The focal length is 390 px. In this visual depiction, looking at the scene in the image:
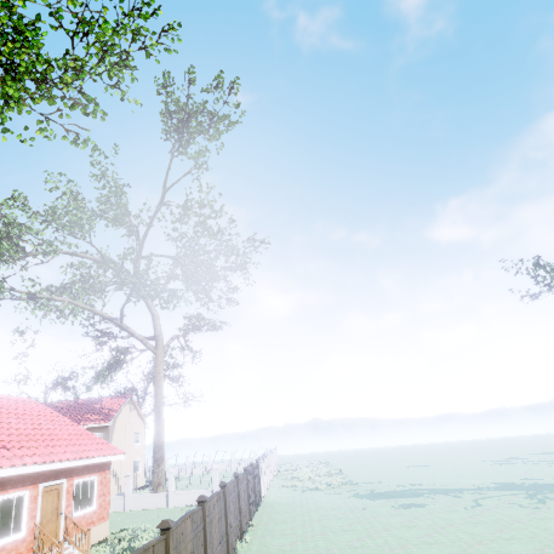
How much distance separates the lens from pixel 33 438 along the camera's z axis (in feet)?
46.0

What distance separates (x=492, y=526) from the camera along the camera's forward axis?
1530cm

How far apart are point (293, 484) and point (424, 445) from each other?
180ft

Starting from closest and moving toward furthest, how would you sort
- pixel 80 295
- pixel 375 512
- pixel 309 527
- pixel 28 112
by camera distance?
pixel 28 112
pixel 309 527
pixel 375 512
pixel 80 295

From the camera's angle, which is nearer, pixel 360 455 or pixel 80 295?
pixel 80 295

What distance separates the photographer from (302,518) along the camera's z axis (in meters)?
18.8

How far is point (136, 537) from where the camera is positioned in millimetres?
16361

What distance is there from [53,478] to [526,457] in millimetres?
45149

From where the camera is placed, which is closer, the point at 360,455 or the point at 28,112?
the point at 28,112

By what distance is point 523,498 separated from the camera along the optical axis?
20082mm

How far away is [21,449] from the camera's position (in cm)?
1246

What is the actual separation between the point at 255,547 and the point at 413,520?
7285 millimetres

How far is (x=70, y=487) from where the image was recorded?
582 inches

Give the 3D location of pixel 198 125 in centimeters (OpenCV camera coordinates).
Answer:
(-675, -1234, 3227)

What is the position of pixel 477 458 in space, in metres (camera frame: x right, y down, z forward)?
(21.69, 20.29, 44.09)

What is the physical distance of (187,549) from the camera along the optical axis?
325 inches

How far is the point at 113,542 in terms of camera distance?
627 inches

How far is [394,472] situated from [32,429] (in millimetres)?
33375

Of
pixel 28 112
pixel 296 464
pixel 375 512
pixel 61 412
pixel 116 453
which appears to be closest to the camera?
pixel 28 112

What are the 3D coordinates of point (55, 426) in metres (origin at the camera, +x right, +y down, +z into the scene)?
(-10.62, 7.13, 17.05)

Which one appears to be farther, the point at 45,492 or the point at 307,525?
the point at 307,525

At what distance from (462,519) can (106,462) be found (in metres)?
16.4

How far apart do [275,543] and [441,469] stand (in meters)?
27.7
